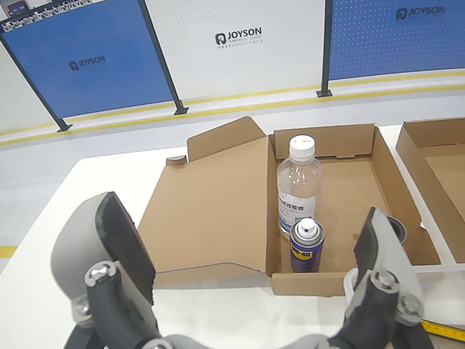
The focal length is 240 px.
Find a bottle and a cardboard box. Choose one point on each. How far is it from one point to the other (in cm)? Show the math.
Bottle: pixel (299, 191), depth ≈ 31.5 cm
Cardboard box: pixel (355, 180), depth ≈ 47.4 cm
Difference in the image plane ≈ 14.9 cm
Depth difference = 47.4 − 31.5 = 15.9 cm
Distance = √(difference in the image plane² + depth difference²) = √(14.9² + 15.9²) = 21.8 cm
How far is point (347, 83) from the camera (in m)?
2.378
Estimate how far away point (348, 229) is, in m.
0.407
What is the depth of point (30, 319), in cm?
38.4
